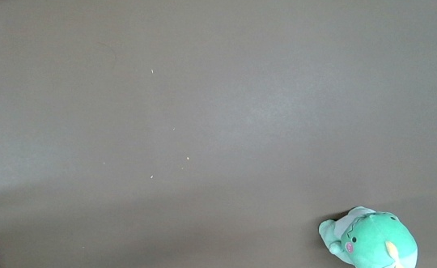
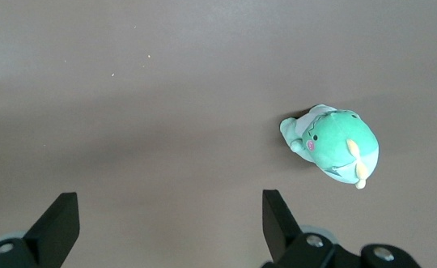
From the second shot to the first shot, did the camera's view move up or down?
up
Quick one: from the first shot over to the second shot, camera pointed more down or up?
down
